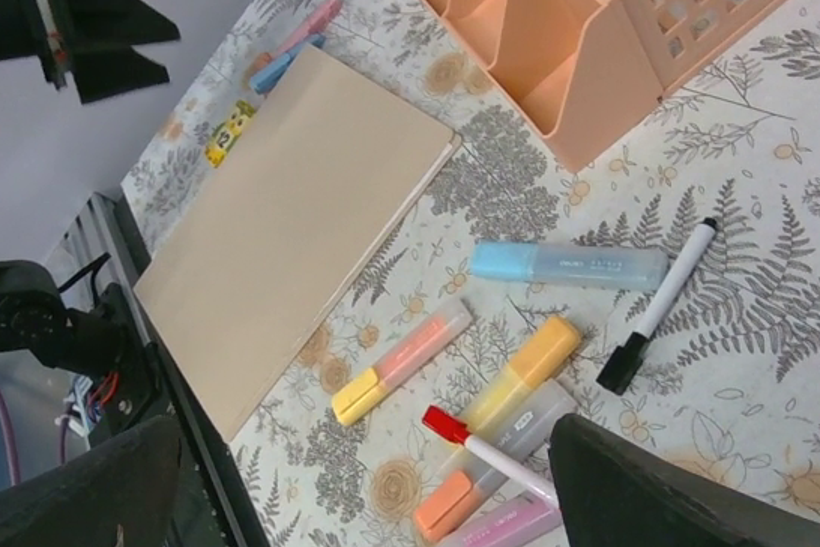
Is the leaf-printed cloth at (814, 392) beyond where the jaws end up after a 5 cm advance along their pointing direction? Yes
Is the peach file rack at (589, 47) beyond where the jaws end up after a 20 cm advance along their pointing direction? Yes
With a tolerance of 5 cm, is the gripper pointed at the peach file rack? No
The leaf-printed cloth - right of the hand or not? Yes
